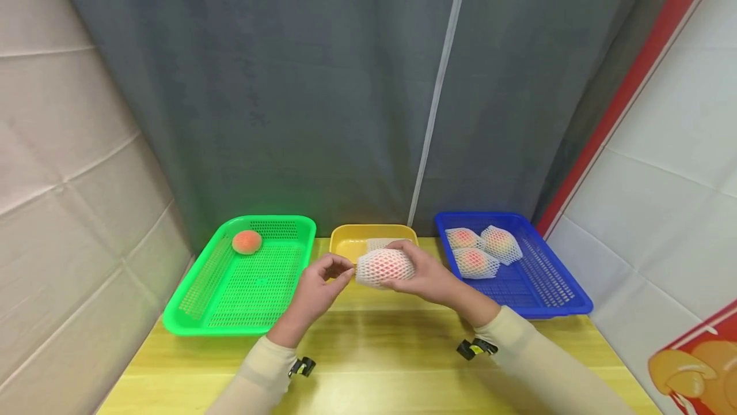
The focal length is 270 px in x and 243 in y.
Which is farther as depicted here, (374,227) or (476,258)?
(374,227)

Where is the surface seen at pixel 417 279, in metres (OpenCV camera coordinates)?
(0.079, 0.132, 0.442)

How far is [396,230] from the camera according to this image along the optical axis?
30.15 inches

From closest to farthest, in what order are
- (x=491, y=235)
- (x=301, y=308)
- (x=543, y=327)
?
(x=301, y=308) → (x=543, y=327) → (x=491, y=235)

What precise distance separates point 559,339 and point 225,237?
2.830 ft

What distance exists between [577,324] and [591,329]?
0.025 metres

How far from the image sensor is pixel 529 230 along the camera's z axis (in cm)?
74.1

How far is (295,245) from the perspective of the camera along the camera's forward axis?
0.809 meters

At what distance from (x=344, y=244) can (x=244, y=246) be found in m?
0.276

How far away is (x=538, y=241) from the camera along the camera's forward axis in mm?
703

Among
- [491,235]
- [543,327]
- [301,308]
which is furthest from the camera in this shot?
[491,235]

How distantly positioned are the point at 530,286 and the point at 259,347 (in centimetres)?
63.6

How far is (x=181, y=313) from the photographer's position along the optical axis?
0.556 m

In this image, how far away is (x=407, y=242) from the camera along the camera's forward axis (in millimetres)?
491

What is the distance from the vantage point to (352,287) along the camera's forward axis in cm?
68.1

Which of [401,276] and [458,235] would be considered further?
[458,235]

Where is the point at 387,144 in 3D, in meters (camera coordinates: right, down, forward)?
(0.043, -0.164, 0.638)

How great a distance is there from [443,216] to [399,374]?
17.32 inches

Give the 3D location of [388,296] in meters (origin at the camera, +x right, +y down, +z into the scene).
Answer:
(0.046, 0.247, 0.665)

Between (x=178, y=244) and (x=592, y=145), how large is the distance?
1.116 meters

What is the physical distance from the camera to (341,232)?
2.507 ft

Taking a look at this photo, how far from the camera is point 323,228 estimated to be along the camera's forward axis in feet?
2.676

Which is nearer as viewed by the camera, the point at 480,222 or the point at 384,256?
the point at 384,256
